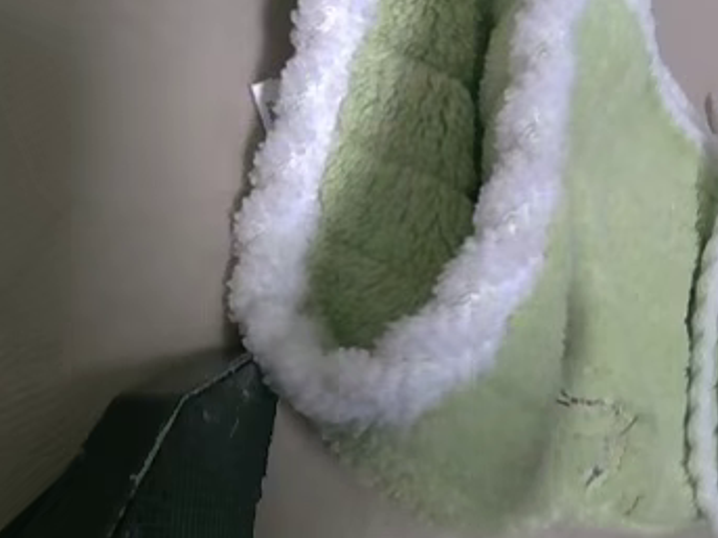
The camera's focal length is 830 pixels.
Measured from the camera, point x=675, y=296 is 177 millimeters away.
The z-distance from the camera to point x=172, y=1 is 98 millimeters.
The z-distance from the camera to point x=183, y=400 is 76 millimeters.
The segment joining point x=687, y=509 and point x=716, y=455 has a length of 15 millimeters.
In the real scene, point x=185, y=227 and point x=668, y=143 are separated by 122 millimeters, point to point.
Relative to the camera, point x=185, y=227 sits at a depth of 96 millimeters.
